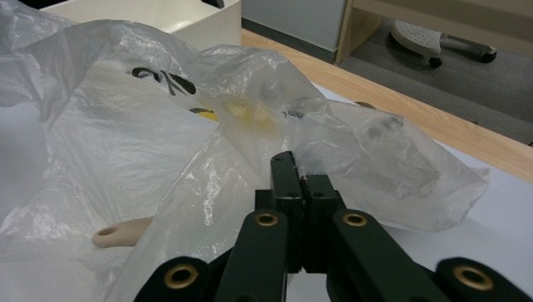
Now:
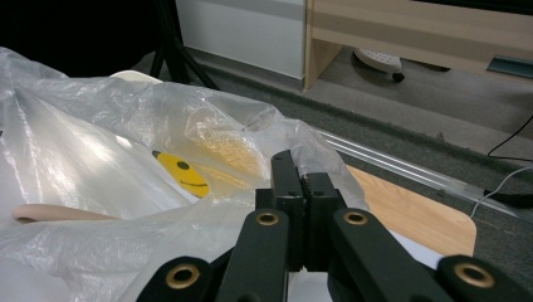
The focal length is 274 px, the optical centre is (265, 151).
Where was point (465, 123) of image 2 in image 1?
[503, 116]
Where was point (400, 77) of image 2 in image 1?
[437, 62]
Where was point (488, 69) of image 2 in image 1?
out of view
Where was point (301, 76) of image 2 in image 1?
[333, 48]
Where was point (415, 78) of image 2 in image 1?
[453, 66]
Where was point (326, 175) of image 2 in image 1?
on the gripper
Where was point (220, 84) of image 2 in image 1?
hidden
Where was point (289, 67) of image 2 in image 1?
[323, 37]
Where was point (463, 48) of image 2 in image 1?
[521, 27]
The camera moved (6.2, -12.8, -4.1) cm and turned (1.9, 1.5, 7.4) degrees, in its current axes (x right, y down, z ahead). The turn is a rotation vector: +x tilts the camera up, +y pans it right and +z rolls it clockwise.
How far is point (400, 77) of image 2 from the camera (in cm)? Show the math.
Same point in image 1: (437, 62)
Lens distortion: small
Corrected for the turn = (437, 62) rotated by (-1.9, -1.5, -7.4) degrees = (413, 53)
Disparity in y = 53 − 77 = -24 px
Pixels from centre = 53 − 151 = -98 px
Depth = (focal length × move down − pixels from centre × move ahead) / disparity = (274 × (-12.8) − (-98) × (-4.1)) / (-24) = (-3507.2 − 401.8) / (-24) = -3909 / (-24) = 162.9 cm
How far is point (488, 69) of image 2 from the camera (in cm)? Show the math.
Same point in image 1: out of view, so can't triangulate
Estimated depth ≈ 108.9 cm
